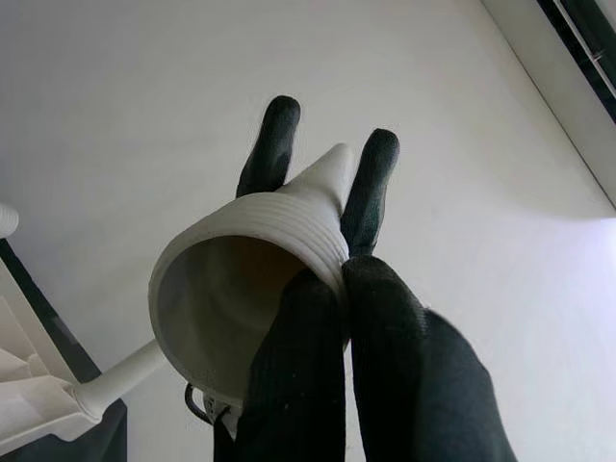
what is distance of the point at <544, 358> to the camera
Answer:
Somewhere near 89.0 cm.
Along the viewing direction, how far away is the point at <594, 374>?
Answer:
Somewhere near 91.0 cm.
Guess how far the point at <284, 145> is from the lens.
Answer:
Around 16.4 cm.
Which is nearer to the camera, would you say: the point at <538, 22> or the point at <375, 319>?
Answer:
The point at <375, 319>.
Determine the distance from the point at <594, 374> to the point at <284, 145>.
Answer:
Close to 107.2 cm.
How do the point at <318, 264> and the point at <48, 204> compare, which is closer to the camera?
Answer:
The point at <318, 264>.
